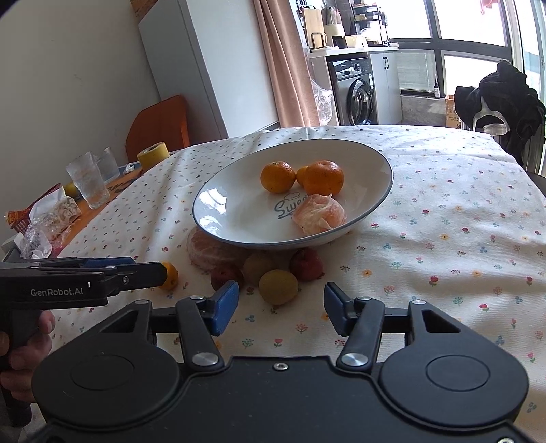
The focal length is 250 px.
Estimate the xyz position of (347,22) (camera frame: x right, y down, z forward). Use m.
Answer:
(0.716, -2.178, 2.023)

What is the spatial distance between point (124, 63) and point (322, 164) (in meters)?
1.44

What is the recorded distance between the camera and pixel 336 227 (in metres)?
0.19

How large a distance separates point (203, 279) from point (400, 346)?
0.17 meters

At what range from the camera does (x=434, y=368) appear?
46 millimetres

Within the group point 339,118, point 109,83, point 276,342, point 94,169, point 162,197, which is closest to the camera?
point 276,342

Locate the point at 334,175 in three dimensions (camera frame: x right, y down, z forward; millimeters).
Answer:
(54, -49, 247)

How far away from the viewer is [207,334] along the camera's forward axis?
6.8cm

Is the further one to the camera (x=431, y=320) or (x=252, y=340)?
(x=252, y=340)

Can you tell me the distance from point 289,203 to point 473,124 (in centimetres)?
105.2

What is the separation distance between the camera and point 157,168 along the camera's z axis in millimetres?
519

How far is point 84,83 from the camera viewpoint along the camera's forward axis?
2.875ft

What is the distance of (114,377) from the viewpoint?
0.04 meters

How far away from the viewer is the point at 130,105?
3.698 ft

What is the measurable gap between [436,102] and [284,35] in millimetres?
1933

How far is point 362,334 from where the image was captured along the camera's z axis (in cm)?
6.8

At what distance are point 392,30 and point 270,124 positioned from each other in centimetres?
210.0

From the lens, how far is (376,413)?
0.123 ft

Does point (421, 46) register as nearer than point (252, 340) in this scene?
No

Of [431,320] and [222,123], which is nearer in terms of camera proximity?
[431,320]

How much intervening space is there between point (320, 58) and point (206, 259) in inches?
62.26

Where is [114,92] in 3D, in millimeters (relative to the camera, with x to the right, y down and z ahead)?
(-904, -716, 1025)

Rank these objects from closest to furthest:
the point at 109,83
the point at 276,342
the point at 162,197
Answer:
the point at 276,342
the point at 162,197
the point at 109,83
